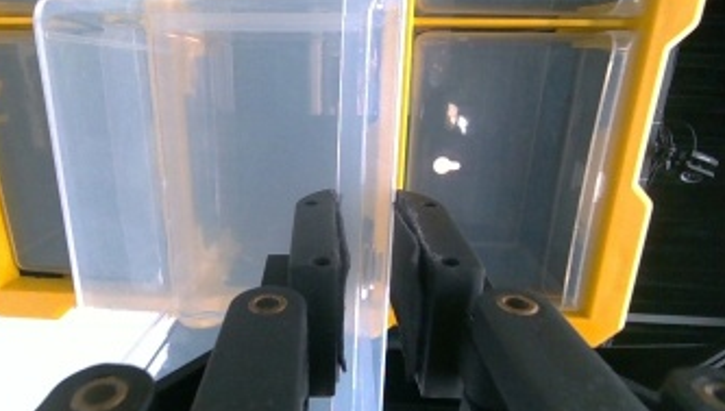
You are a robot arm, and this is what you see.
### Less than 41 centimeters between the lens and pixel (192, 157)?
yes

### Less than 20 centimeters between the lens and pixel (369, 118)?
yes

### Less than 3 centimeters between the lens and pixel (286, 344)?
no

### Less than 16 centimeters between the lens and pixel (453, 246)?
yes

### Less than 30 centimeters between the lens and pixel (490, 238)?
yes

